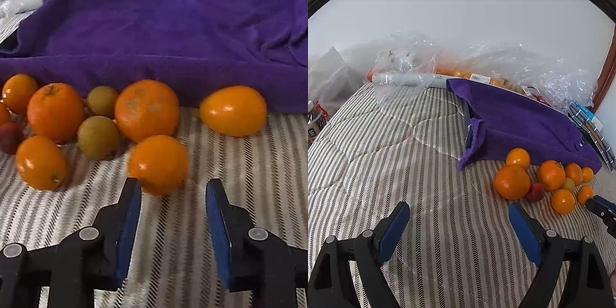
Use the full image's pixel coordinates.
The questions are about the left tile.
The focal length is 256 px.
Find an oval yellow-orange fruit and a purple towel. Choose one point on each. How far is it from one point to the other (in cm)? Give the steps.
Oval yellow-orange fruit: pixel (233, 110), depth ≈ 14.6 cm
Purple towel: pixel (168, 34), depth ≈ 24.6 cm
Difference across the image ≈ 9.0 cm
Depth difference = 24.6 − 14.6 = 10.0 cm
Straight-line distance = √(difference across the image² + depth difference²) = √(9.0² + 10.0²) = 13.5 cm
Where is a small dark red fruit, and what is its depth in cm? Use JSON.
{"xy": [9, 136], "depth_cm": 15.8}
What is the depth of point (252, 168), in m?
0.145
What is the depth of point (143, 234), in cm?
12.5
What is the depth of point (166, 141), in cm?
13.5
